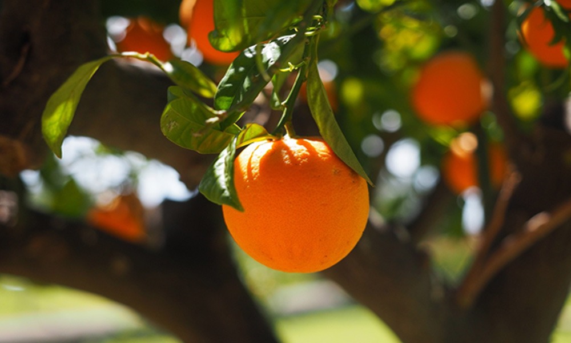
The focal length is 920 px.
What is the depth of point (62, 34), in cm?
61.5
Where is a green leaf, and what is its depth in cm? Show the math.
Position in the image: (329, 121)
Edge pixels: (309, 64), (370, 184)
Span in the image = √((370 - 309)² + (184 - 64)²) = 135 px
Actual span ≈ 6.7 cm
Depth = focal length · actual span / span in the image = 920 · 6.7 / 135 = 45.7 cm
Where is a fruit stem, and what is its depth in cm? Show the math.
Position in the image: (291, 101)
Edge pixels: (281, 134), (307, 45)
Span in the image = √((307 - 281)² + (134 - 45)²) = 93 px
Actual span ≈ 4.7 cm
Depth = focal length · actual span / span in the image = 920 · 4.7 / 93 = 46.5 cm
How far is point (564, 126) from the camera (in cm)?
95.3
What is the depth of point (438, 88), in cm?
90.8
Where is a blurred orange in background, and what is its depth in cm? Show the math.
Position in the image: (468, 163)
Edge pixels: (441, 168), (507, 159)
Span in the image = √((507 - 441)² + (168 - 159)²) = 67 px
Actual span ≈ 7.7 cm
Depth = focal length · actual span / span in the image = 920 · 7.7 / 67 = 105.7 cm
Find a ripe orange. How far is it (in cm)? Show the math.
Position in the image: (296, 205)
Edge pixels: (234, 167), (358, 240)
Span in the image = √((358 - 234)² + (240 - 167)²) = 144 px
Actual span ≈ 7.2 cm
Depth = focal length · actual span / span in the image = 920 · 7.2 / 144 = 46.0 cm
